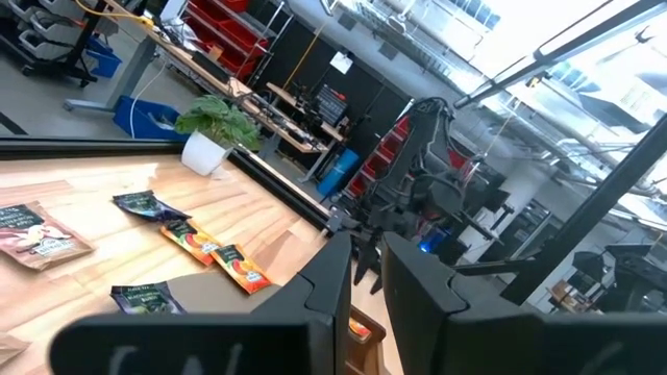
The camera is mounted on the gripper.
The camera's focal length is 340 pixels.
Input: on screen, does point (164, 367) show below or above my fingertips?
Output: below
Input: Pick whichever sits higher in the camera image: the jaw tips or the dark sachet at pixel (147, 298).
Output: the jaw tips
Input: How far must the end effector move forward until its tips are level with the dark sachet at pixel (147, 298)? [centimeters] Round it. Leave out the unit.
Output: 15
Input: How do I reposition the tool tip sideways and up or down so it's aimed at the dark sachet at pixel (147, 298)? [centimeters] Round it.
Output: 18 left / 14 down
